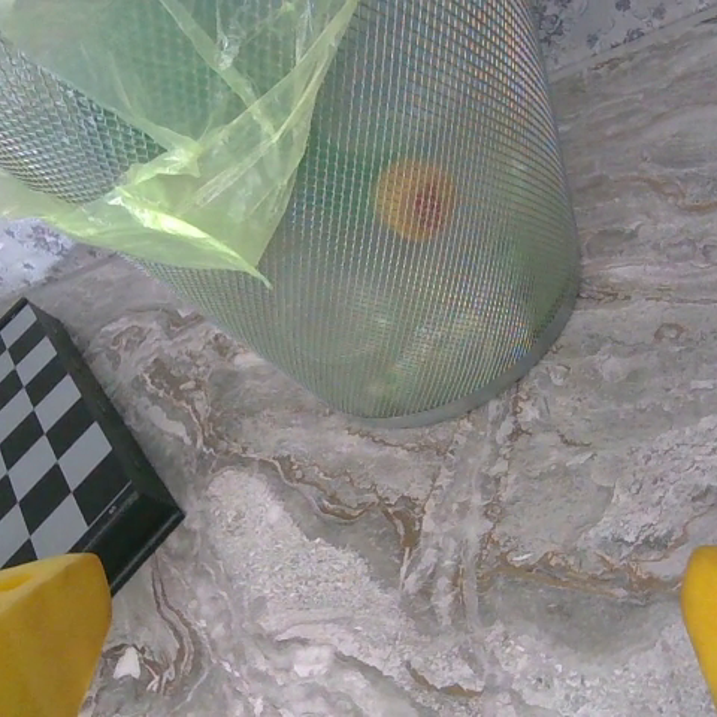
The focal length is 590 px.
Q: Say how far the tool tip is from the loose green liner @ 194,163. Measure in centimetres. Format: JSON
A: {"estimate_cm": 13.1}
